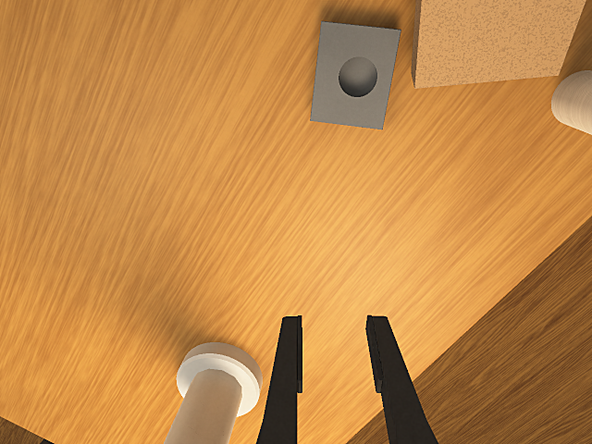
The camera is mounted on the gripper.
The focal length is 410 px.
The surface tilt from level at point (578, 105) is 90 deg.
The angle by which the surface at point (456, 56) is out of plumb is 64 deg.
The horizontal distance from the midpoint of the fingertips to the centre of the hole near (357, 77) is 6.0 centimetres.
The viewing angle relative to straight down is 25 deg.
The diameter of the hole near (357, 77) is 2.8 centimetres.
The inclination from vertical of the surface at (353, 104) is 90 deg.
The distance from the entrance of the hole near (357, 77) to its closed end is 1.1 centimetres.
